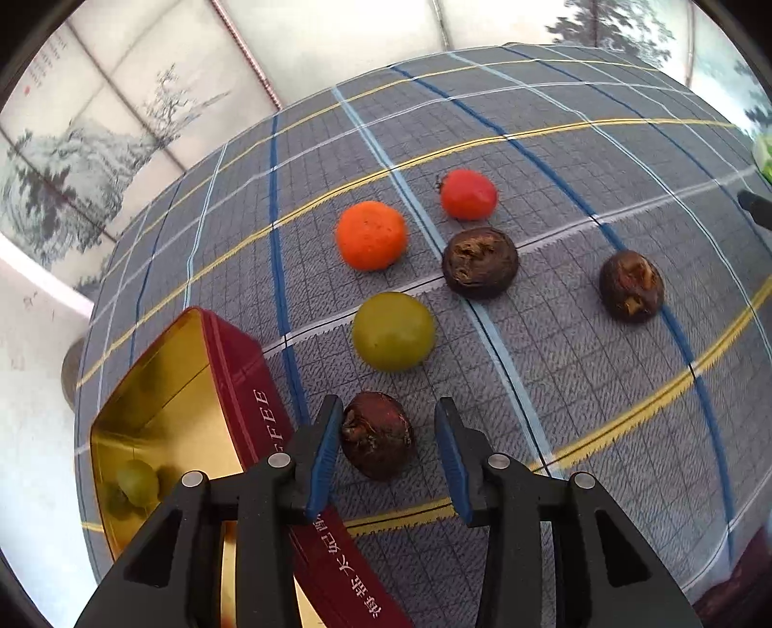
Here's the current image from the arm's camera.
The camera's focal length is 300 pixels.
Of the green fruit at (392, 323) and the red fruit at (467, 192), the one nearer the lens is the green fruit.
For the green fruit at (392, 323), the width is 4 cm.
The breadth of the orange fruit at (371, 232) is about 4 cm.
